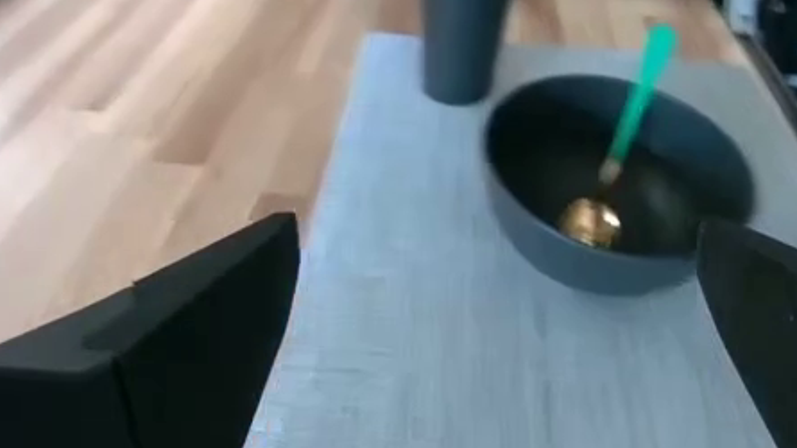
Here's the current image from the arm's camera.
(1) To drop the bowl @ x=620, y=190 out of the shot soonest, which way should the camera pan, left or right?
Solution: Left
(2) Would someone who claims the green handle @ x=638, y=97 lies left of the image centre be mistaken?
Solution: Yes
